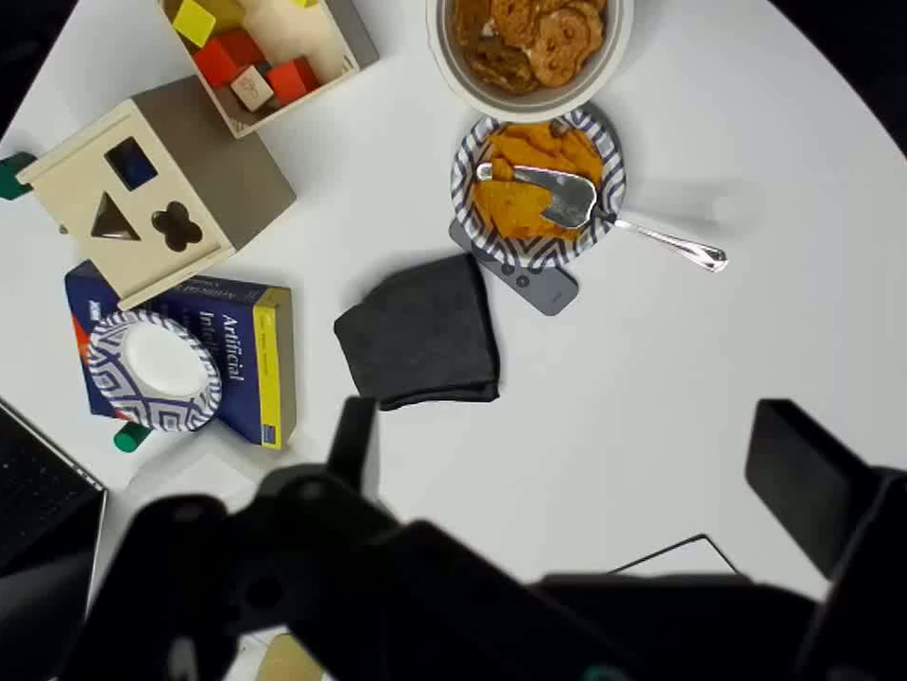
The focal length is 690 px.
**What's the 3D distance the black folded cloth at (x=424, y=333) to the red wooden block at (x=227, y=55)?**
31.1 cm

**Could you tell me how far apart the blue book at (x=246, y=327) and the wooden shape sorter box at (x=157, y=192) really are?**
18.9 cm

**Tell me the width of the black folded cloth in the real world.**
15.5 cm

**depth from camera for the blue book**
72.4 cm

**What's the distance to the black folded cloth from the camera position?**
71.0 cm

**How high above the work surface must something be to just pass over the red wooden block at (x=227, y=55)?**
5.9 cm

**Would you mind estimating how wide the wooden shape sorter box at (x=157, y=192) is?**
16.8 cm

